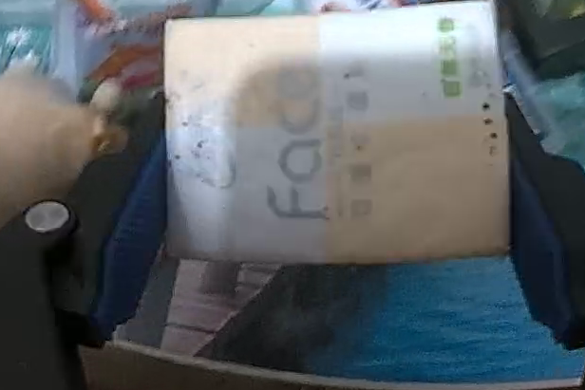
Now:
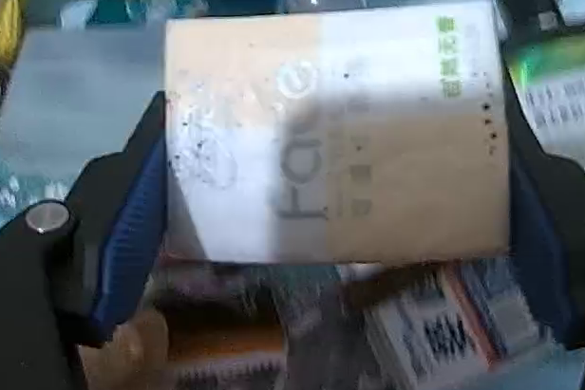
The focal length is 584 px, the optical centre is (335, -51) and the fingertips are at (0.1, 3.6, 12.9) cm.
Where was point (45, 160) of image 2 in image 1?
[8, 4]
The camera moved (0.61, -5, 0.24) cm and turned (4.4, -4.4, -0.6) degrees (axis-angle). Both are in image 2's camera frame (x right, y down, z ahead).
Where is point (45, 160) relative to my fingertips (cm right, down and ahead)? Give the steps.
In image 1: (8, 4)
Lens distortion: too large to triangulate
Depth by eye ≈ 18.6 cm
Right of the camera ≈ -10.7 cm
Down from the camera ≈ 7.8 cm
From the fingertips = (right, down, depth) − fingertips = (-10.7, 7.8, 18.6) − (0.1, 3.6, 12.9) = (-10.8, 4.2, 5.7) cm
Would the fingertips close on that exact spot? no
